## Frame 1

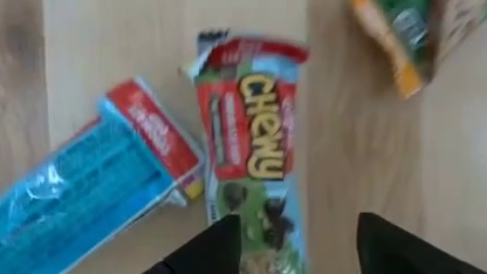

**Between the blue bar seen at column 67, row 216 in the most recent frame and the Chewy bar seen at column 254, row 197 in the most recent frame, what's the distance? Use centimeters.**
The distance is about 5.4 centimetres.

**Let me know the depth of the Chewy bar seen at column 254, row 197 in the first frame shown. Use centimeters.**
Roughly 11.2 centimetres.

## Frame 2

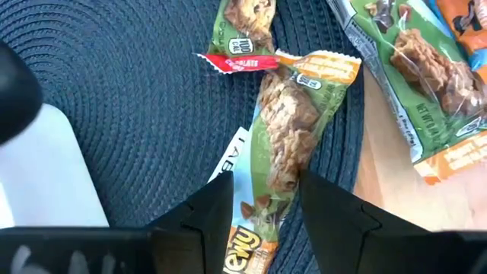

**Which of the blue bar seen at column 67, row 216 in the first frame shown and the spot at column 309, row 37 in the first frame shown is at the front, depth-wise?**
It's the blue bar seen at column 67, row 216 in the first frame shown.

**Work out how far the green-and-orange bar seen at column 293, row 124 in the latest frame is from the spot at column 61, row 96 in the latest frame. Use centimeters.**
Estimated: 15.0 centimetres.

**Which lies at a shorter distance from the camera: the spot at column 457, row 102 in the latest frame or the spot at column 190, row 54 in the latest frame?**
The spot at column 457, row 102 in the latest frame is closest.

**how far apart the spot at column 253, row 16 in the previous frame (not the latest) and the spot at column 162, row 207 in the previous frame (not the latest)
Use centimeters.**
About 7.3 centimetres apart.

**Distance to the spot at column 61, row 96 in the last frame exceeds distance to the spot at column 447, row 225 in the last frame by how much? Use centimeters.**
It's 4.4 centimetres deeper.

